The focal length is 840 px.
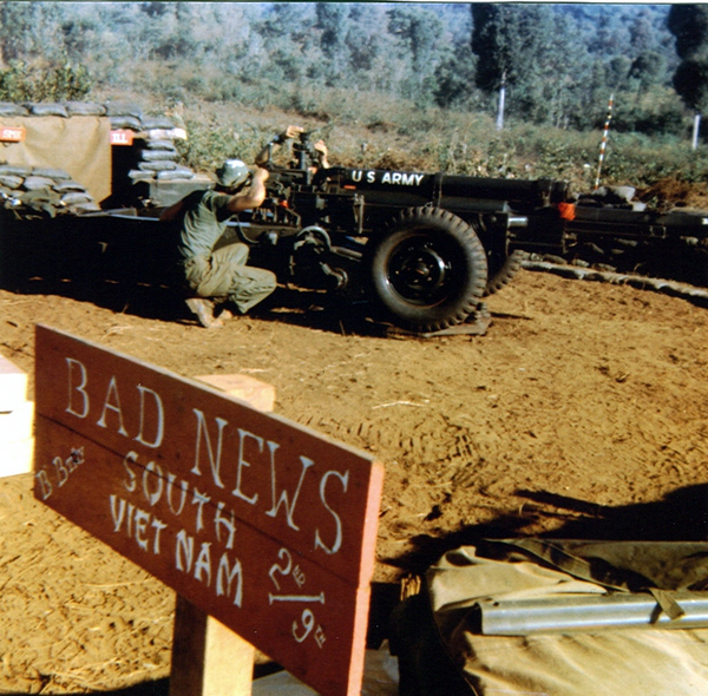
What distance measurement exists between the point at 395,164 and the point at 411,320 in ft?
34.4

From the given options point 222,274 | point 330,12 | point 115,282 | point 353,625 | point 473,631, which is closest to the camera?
point 353,625

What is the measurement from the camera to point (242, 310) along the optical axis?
7555mm

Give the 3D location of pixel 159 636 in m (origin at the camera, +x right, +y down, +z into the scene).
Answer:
(-0.68, 1.01, 2.94)

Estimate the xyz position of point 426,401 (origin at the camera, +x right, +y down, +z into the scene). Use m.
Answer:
(0.48, 0.36, 5.54)

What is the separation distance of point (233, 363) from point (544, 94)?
87.7ft

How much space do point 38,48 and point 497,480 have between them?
32722mm

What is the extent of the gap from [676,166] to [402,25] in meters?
29.7

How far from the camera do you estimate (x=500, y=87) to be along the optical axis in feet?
78.1

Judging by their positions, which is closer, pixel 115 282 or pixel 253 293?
pixel 253 293

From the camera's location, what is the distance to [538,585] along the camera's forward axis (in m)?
2.30

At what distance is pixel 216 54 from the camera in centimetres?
3866

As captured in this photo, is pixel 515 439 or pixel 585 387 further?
pixel 585 387

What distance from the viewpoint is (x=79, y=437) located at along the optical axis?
1827 millimetres

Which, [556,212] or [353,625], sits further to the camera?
[556,212]

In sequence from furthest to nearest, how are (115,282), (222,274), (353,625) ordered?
1. (115,282)
2. (222,274)
3. (353,625)

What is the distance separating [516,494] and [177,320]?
424 cm

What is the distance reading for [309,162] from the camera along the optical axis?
8.48 metres

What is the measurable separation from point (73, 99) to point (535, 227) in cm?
1114

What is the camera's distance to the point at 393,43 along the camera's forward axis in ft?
145

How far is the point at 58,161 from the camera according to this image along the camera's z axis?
40.8ft

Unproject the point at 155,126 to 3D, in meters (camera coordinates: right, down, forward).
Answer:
(-3.13, -3.48, 13.15)

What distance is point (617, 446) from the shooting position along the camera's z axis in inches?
195
